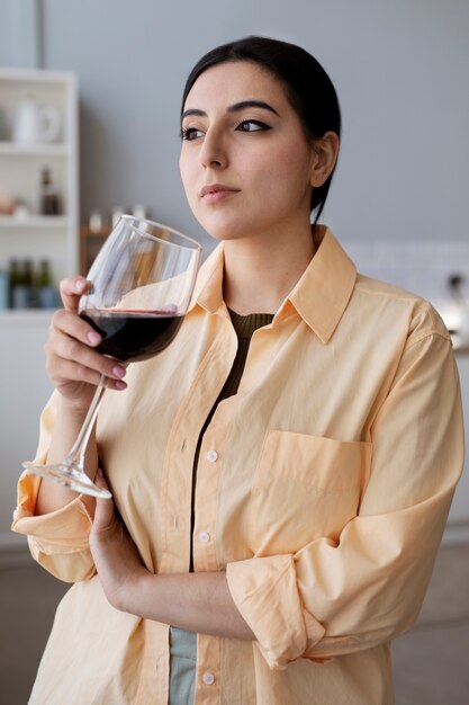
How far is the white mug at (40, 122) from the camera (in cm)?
425.8
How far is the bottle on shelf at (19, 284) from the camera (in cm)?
424.6
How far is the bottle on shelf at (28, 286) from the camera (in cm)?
434.8
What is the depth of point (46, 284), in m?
4.242
